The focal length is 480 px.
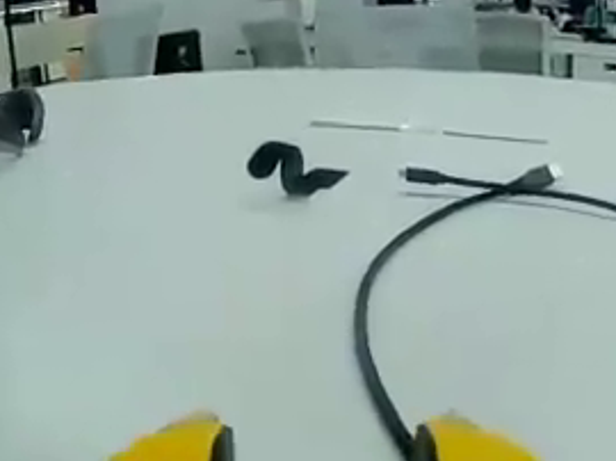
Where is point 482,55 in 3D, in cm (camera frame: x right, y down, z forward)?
(86.5, -85.3, 215.1)

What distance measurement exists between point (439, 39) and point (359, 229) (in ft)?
3.391

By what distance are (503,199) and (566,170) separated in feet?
0.357

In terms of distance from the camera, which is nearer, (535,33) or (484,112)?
(484,112)

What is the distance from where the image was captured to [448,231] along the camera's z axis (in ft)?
0.996

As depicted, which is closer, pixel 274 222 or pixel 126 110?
pixel 274 222

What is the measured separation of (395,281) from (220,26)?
311.0 cm

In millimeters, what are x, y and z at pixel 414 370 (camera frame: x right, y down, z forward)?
(43, 58, 189)

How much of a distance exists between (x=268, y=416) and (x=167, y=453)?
0.268 ft

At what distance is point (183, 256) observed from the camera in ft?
0.979

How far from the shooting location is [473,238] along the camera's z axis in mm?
294

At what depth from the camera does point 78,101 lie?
3.639ft

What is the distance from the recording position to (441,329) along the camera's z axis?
0.696ft

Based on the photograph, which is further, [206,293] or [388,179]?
[388,179]

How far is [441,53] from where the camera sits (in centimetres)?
117.5

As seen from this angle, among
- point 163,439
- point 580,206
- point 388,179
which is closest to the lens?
point 163,439

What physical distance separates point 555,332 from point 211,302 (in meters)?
0.172

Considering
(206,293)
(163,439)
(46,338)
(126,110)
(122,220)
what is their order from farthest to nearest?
(126,110) > (122,220) > (206,293) > (46,338) > (163,439)

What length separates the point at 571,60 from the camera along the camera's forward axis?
203.7cm

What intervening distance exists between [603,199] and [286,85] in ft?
2.467

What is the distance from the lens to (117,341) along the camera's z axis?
218mm

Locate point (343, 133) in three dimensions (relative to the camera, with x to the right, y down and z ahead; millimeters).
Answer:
(42, -115, 563)

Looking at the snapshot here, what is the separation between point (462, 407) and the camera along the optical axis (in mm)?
167
